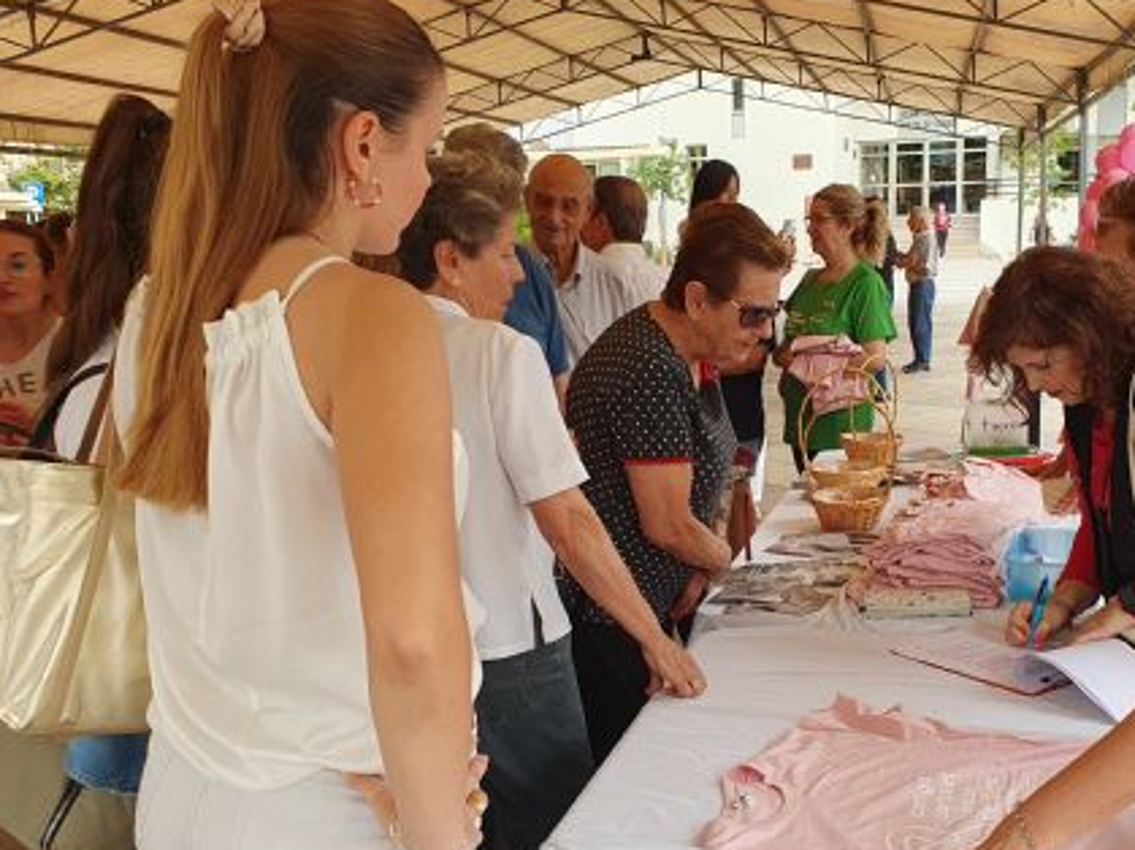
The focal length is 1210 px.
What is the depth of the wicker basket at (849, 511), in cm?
282.2
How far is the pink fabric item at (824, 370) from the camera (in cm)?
390.6
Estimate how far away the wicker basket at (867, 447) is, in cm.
313.9
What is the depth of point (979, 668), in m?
1.94
